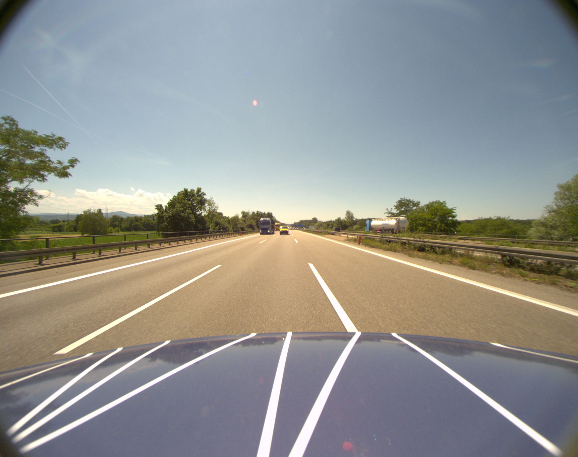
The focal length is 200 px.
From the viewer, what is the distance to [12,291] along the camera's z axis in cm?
567

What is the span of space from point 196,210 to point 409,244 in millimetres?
38554

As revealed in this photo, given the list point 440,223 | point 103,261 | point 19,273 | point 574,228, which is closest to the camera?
point 19,273

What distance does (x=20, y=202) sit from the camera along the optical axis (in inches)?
410

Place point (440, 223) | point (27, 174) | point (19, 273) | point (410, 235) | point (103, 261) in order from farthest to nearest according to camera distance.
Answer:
point (440, 223)
point (27, 174)
point (410, 235)
point (103, 261)
point (19, 273)

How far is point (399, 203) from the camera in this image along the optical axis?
55.9 meters

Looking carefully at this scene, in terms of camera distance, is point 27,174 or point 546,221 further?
point 546,221

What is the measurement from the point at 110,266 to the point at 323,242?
51.2 ft

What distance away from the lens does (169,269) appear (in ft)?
28.0

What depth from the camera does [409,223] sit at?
34147 millimetres

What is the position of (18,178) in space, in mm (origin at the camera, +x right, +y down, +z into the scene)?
(-19094, -3633, 14248)

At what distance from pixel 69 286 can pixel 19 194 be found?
8.72 m

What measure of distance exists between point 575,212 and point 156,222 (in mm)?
58557

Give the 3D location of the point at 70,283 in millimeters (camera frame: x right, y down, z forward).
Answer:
(-6913, 1650, 6393)

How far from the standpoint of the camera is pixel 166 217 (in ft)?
113

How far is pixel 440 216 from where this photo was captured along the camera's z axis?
146ft

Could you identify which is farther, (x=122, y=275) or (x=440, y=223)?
(x=440, y=223)

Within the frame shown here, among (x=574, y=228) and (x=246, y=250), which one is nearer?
(x=246, y=250)

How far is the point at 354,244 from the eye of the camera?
691 inches

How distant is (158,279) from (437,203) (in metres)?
56.3

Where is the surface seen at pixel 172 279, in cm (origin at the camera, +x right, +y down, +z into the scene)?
(-400, 164, 686)

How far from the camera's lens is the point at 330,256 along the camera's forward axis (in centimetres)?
1090

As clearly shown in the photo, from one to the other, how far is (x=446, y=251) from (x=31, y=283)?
52.7 ft
